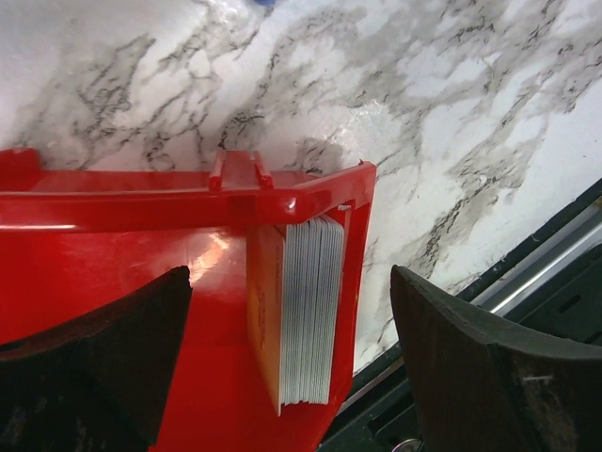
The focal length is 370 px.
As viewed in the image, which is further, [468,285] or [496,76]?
[468,285]

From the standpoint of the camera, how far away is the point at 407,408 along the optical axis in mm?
246

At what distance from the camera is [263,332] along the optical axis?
16.9 cm

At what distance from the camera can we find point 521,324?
23.4 cm

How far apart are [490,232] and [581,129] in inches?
2.87

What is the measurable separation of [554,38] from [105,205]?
8.40 inches

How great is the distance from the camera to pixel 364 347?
0.739 ft

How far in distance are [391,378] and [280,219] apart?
0.627 ft

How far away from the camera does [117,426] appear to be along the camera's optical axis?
0.091 meters

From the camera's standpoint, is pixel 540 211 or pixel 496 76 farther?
pixel 540 211

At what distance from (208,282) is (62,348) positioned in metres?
0.120

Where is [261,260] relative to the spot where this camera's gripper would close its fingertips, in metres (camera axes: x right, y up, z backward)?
(-0.013, 0.006, -0.012)

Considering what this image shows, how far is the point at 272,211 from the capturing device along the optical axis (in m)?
0.104

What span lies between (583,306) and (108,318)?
276 millimetres

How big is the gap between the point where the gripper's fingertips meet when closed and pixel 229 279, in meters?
0.055

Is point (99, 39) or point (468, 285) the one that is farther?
point (468, 285)

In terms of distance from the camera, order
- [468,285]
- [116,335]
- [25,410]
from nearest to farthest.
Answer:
[25,410]
[116,335]
[468,285]

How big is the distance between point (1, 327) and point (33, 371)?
0.505ft

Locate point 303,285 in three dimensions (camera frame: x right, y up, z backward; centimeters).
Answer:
(0.0, -2.1, -13.8)

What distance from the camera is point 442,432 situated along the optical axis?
9.4 cm

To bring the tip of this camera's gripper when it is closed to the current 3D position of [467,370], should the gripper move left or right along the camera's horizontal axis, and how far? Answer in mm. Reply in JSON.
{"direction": "right", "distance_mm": 41}

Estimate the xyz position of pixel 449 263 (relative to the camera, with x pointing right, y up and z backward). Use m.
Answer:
(0.085, -0.020, -0.215)

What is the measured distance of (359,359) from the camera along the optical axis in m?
0.228

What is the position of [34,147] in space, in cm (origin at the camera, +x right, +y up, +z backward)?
(-11.6, 3.5, -15.6)

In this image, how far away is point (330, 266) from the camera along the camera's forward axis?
138 mm

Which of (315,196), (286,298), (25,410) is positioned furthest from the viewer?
(286,298)

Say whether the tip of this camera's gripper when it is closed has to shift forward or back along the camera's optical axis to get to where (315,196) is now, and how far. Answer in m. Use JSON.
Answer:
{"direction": "back", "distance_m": 0.037}
